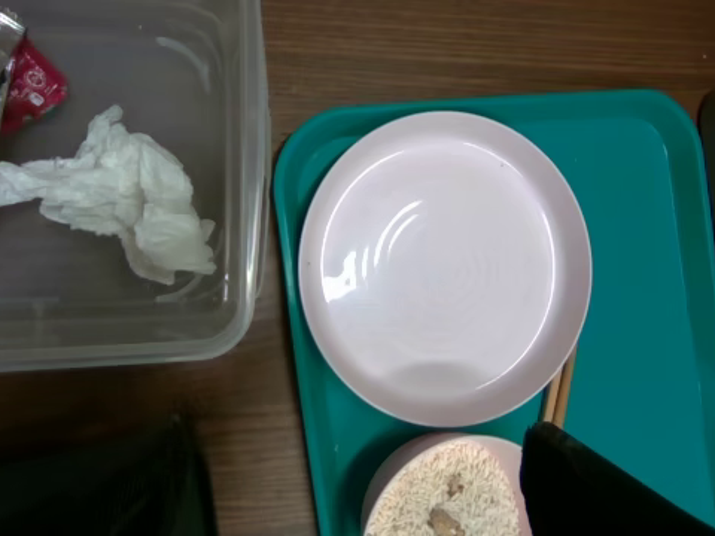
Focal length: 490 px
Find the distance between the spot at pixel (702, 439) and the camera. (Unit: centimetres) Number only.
35.2
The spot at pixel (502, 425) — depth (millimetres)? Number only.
313
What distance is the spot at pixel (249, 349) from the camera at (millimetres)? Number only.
280
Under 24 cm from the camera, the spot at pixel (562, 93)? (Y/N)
N
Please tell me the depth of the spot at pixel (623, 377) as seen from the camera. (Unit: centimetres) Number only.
33.6
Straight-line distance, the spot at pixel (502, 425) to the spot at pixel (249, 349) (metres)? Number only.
0.169
